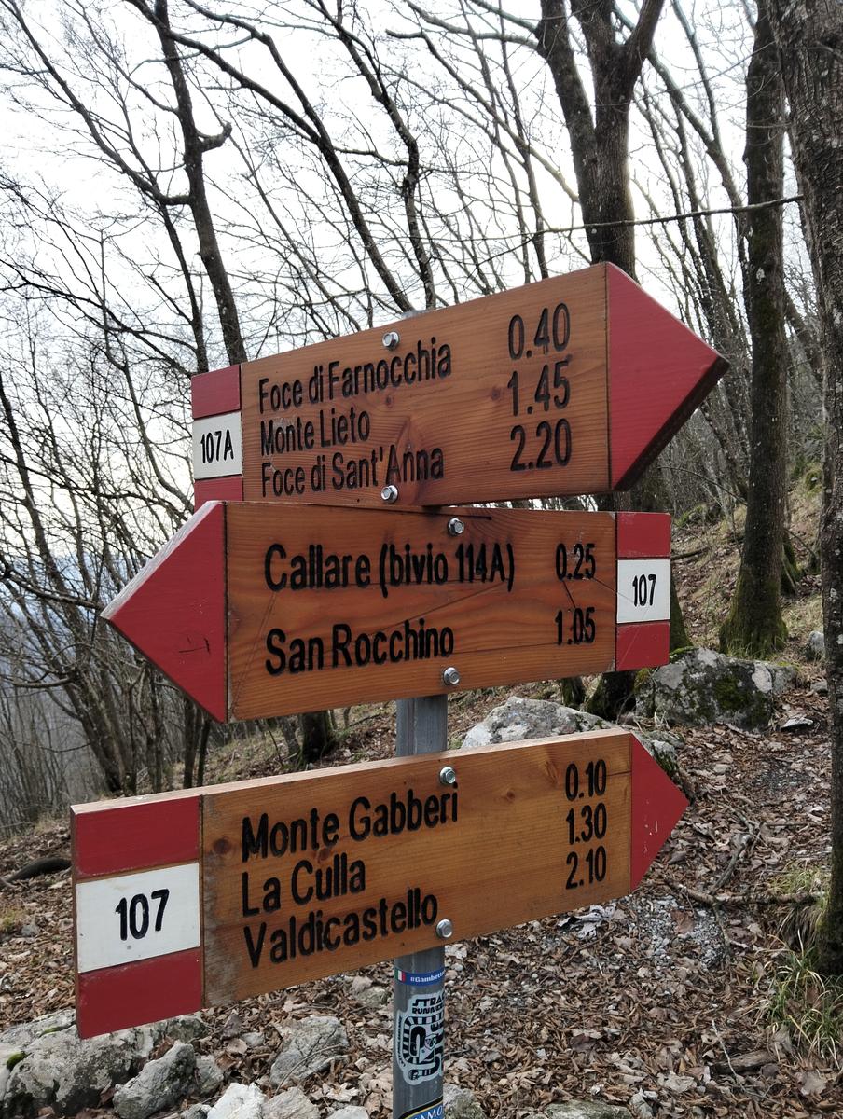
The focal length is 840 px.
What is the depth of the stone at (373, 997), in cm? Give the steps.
Edges: (353, 998), (388, 998)
Actual size ≈ 11.2 cm
Size in pixels = 388 - 353 = 35 px
Depth = focal length × actual size / size in pixels = 840 × 11.2 / 35 = 268.8 cm
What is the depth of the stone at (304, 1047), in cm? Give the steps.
Edges: (269, 1081), (341, 1023)
Actual size ≈ 27.5 cm
Size in pixels = √((341 - 269)² + (1081 - 1023)²) = 92 px
Depth = focal length × actual size / size in pixels = 840 × 27.5 / 92 = 251.1 cm
